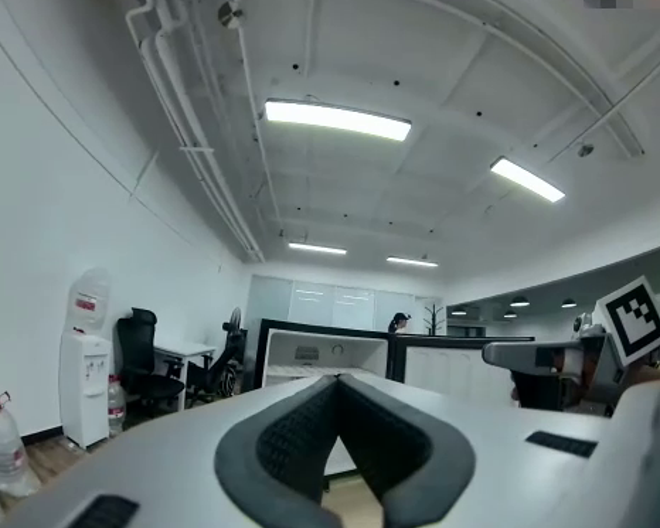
- Can you measure the fridge at pixel (306, 351) to point (468, 130) in metres?
- About 3.1 m apart.
- Is the fridge at pixel (306, 351) out past 0.3 m from the camera? True or false?
- True.
- Which of these is closer to the viewer: point (281, 126) or point (281, 162)?
- Point (281, 126).
